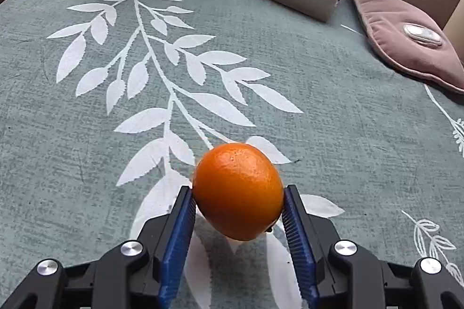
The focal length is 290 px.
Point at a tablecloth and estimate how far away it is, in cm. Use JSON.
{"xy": [6, 138], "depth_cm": 12.9}
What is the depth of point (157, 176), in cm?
14.6
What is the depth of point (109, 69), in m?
0.188
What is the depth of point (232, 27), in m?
0.257
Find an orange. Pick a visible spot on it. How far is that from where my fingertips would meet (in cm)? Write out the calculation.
Where the fingertips would meet: at (237, 195), depth ~ 13.1 cm
Orange: at (238, 190), depth ~ 10.4 cm
Forward = object depth - fingertip depth = 10.4 - 13.1 = -2.7 cm
Right of the fingertips ~ 0.0 cm
Down from the fingertips ~ -0.9 cm
Total distance = sqrt(forward**2 + right**2 + down**2) = sqrt((-2.7)**2 + 0.0**2 + (-0.9)**2) = 2.8 cm
